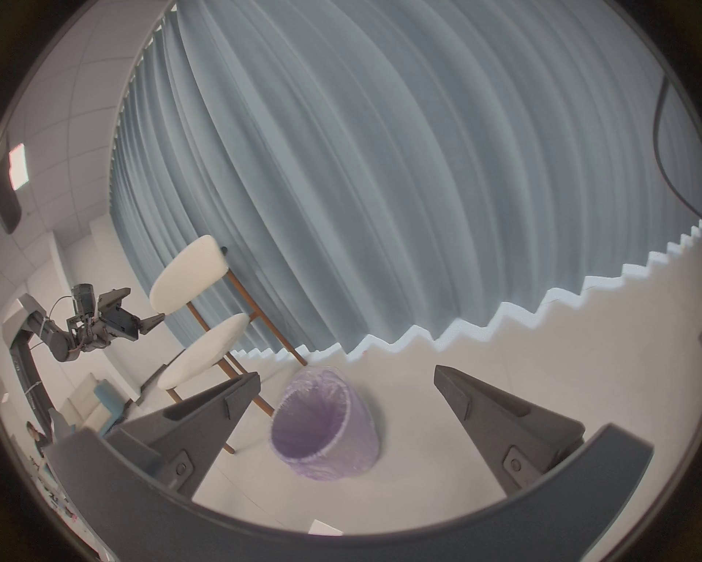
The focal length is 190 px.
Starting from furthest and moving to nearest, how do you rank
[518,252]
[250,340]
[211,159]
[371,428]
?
[250,340], [211,159], [518,252], [371,428]

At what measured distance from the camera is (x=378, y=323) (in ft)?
2.430

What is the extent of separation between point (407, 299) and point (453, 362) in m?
0.291

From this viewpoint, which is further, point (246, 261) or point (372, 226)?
point (246, 261)

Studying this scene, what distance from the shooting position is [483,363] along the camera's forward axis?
0.472 metres

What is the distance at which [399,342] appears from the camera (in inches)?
29.97

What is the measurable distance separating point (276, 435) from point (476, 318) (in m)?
0.704

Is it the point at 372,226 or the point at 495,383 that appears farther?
the point at 372,226

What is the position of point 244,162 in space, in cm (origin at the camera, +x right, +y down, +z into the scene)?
(-39.0, -43.3, 56.9)

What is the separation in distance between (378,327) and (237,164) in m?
0.836

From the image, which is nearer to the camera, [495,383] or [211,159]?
[495,383]

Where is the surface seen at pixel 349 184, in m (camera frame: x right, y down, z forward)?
(-0.003, -0.319, 0.587)

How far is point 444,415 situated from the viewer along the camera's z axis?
1.352ft

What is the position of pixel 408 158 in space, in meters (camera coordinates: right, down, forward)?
(0.161, -0.339, 0.459)

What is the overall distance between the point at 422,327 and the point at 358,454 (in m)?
0.560

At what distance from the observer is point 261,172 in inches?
23.69

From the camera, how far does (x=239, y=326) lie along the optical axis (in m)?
0.566

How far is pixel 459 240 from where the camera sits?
487 millimetres

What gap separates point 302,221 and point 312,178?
0.618 ft

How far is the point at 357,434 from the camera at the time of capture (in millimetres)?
311

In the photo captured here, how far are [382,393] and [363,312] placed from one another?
334 mm

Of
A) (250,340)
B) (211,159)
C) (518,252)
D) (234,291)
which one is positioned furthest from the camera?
(250,340)

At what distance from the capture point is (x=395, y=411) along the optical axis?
0.503 m
